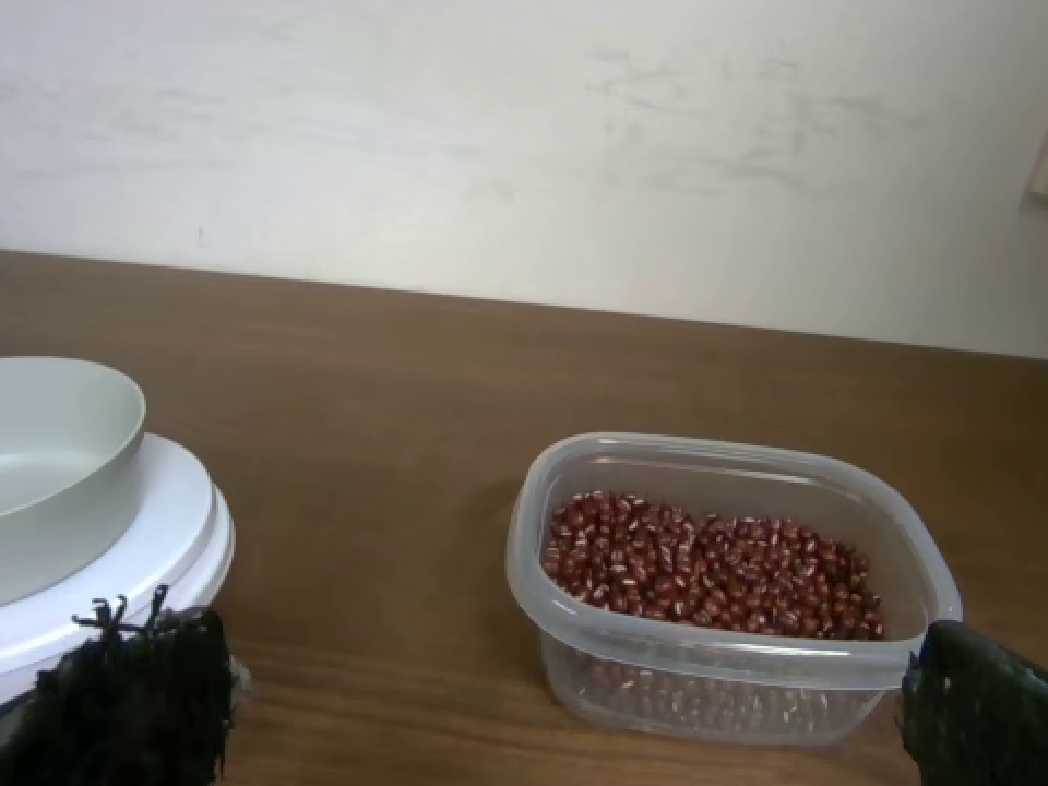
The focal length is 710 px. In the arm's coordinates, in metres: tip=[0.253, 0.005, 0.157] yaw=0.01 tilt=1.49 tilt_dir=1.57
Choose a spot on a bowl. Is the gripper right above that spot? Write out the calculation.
Bowl: at (14, 429)
Spot straight below the gripper: below the image
Gap right in the image ≈ -0.241 m
Gap up in the image ≈ 0.193 m
Image right, in the arm's axes = (cos(yaw), sin(yaw)) = (cos(0.01), sin(0.01)) = (1.000, 0.010)
Image up, in the arm's axes = (-sin(yaw), cos(yaw)) = (-0.010, 1.000)
Move = gap right × image right + gap up × image up = -0.241 × (1.000, 0.010) + 0.193 × (-0.010, 1.000) = (-0.243, 0.191) m
Goal = tip + move = (0.253, 0.005) + (-0.243, 0.191) = (0.010, 0.196) m
Distance to move = √((-0.243)² + 0.191²) = 0.309 m
Lined up (within 0.02 m)? 0.309 ≥ 0.02, so no
